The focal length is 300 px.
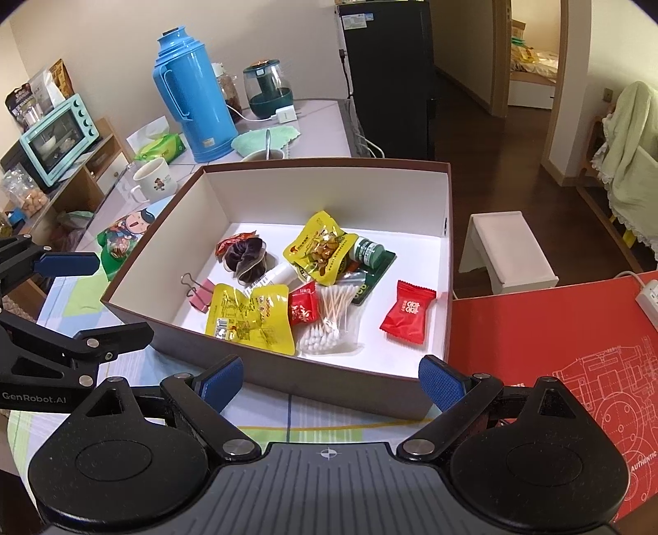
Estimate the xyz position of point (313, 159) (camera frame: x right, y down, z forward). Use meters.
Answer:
(-0.017, -0.148, 0.345)

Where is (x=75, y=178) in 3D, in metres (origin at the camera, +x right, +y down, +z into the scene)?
(-1.158, -0.483, 0.984)

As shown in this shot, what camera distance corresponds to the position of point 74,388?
92 millimetres

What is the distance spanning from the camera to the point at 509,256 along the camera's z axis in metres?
0.85

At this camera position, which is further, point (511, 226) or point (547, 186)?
point (547, 186)

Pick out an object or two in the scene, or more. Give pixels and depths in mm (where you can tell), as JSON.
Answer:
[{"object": "dark scrunchie", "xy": [246, 255], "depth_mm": 377}, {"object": "glass kettle", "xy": [267, 88]}, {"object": "red mat", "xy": [555, 350], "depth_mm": 349}, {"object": "green cloth", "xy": [249, 142], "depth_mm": 609}]

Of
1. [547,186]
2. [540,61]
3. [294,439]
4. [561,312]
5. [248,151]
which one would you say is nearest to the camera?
[294,439]

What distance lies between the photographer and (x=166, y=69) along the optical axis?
0.47m

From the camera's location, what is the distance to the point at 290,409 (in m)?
0.29

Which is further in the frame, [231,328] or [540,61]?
[540,61]

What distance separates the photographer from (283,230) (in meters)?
0.45

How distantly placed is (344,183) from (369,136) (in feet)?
2.65

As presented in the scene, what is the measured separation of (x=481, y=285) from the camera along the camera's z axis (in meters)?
1.19

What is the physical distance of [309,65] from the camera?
1.03 m

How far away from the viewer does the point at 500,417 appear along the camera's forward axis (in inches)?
3.09

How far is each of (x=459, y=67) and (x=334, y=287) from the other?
128.36 inches

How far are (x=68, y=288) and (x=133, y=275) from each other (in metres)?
0.38

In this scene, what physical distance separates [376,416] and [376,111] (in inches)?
39.56
